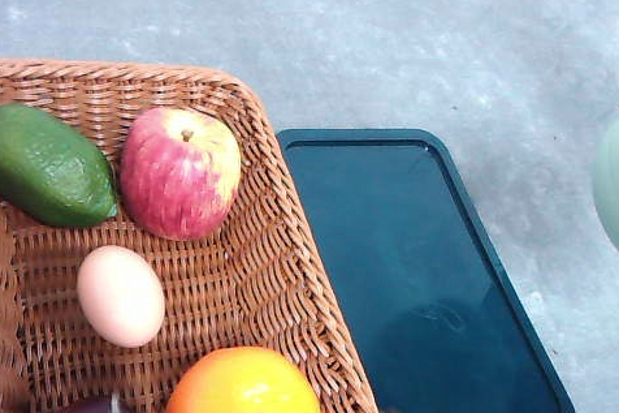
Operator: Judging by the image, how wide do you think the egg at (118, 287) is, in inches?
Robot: About 1.7 inches
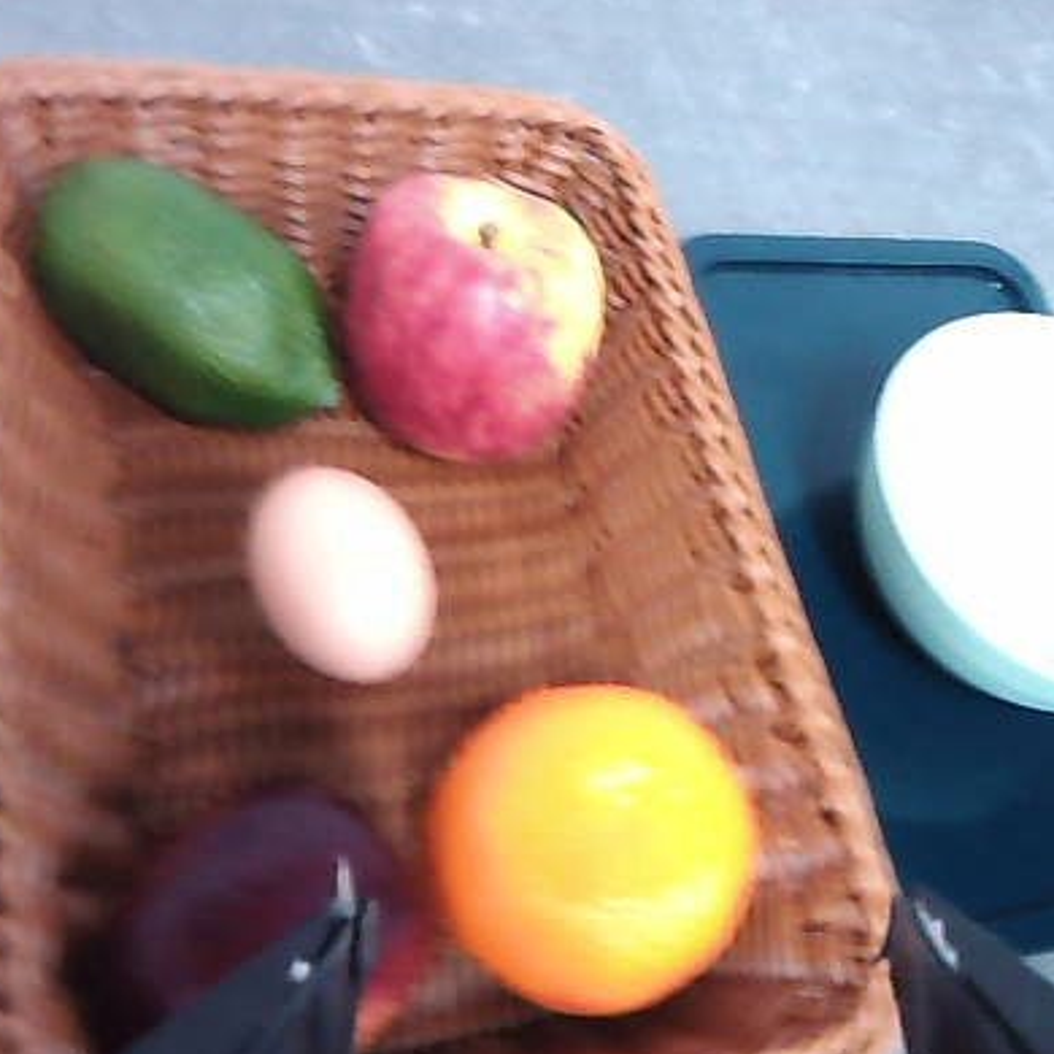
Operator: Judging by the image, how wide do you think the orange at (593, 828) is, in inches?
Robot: About 3.0 inches
